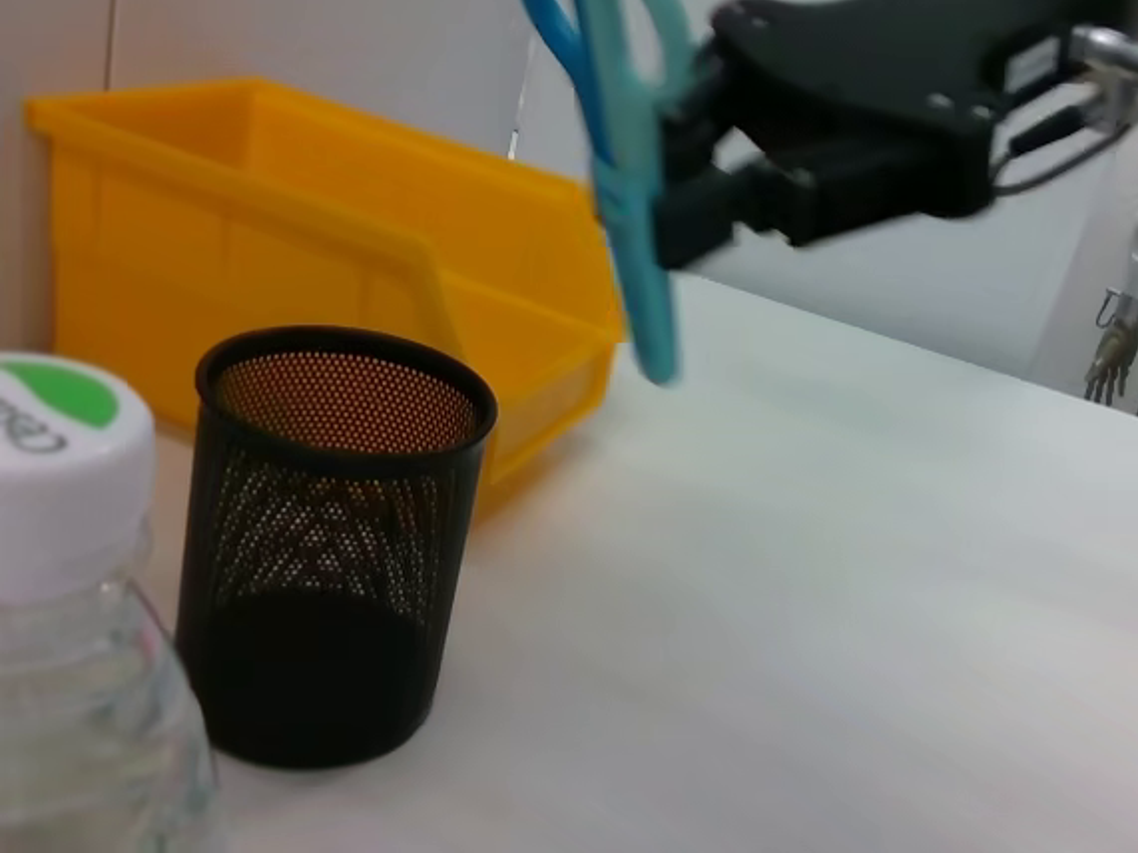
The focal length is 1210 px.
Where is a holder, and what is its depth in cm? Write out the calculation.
Pixel: (327, 555)
Endpoints: (316, 768), (351, 329)
Apparent size = sqrt((351 - 316)^2 + (768 - 329)^2) = 440 px
Real size ≈ 12.9 cm
Distance from the camera = focal length * real size / apparent size = 1210 * 12.9 / 440 = 35.5 cm
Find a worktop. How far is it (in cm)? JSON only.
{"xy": [897, 596], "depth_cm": 51.7}
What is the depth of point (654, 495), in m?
0.551
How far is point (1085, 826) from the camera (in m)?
0.406
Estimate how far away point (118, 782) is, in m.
0.158
